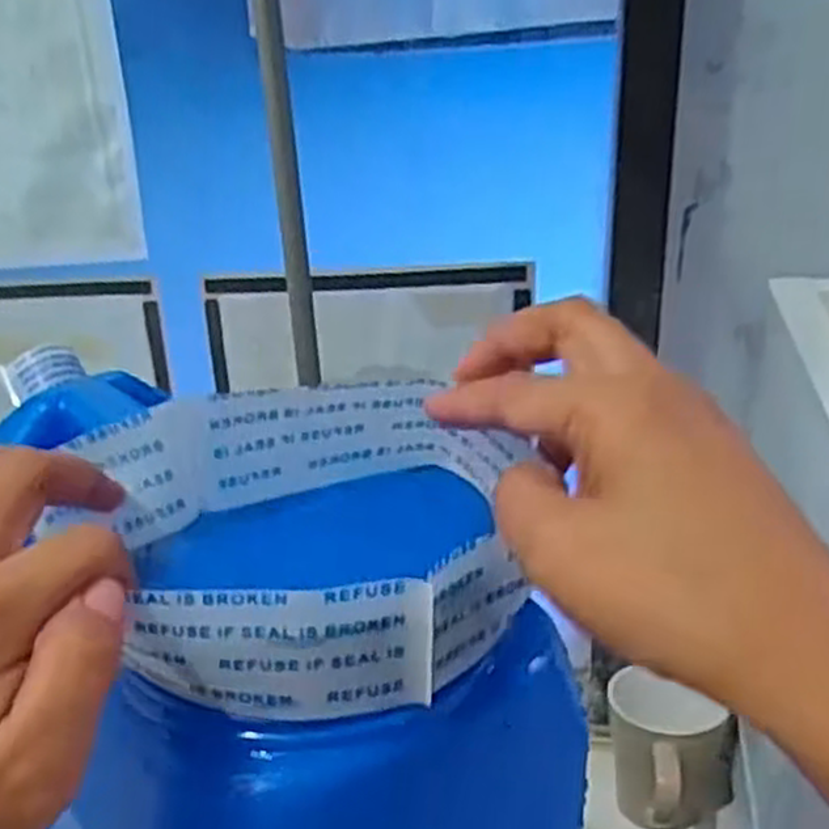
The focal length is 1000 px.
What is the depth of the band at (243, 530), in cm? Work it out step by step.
Edge pixels: (38, 536), (498, 536)
Real size ≈ 13.5 cm
Apparent size = 498 - 38 = 460 px
Depth = focal length * real size / apparent size = 1000 * 13.5 / 460 = 29.3 cm
